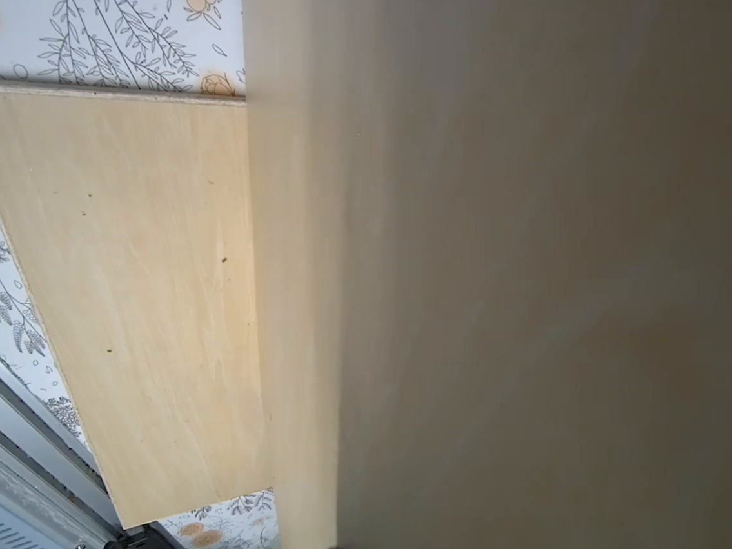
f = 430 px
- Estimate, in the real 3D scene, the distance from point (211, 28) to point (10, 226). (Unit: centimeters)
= 16.5
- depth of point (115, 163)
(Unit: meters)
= 0.279
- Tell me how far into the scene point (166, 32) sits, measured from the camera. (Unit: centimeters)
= 25.7
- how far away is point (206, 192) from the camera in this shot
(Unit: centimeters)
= 30.9
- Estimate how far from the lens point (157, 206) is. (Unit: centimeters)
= 30.2
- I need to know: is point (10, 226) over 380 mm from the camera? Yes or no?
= No.
